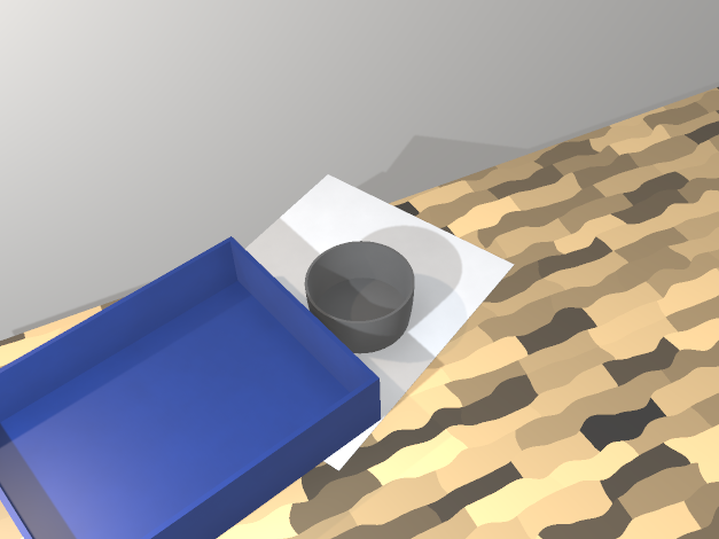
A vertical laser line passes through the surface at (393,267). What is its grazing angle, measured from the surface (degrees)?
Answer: 4°
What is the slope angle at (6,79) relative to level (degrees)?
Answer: 90°
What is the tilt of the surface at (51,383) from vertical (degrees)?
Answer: 1°
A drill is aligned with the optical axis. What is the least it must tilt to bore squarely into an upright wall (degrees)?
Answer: 48°
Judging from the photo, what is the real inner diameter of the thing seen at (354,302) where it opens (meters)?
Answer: 0.128 metres
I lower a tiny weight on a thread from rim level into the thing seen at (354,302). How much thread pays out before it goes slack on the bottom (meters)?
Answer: 0.061 metres
